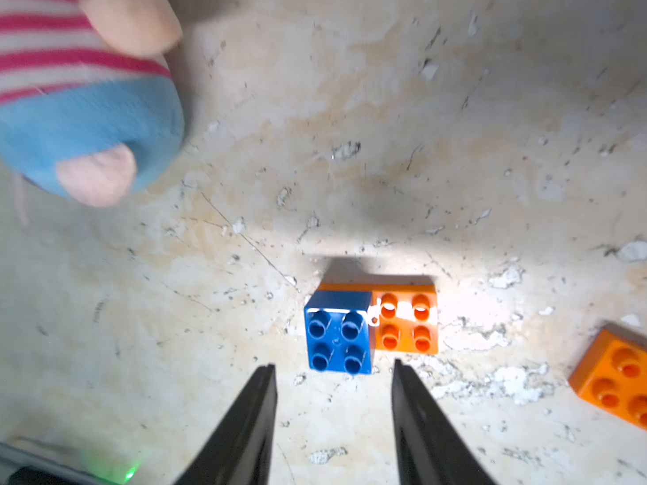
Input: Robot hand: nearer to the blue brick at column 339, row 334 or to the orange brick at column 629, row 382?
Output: the blue brick
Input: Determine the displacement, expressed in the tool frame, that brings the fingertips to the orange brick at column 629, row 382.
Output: 135 mm right / 34 mm down / 26 mm forward
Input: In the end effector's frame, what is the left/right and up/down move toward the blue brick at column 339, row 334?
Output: 7 mm right / 21 mm down
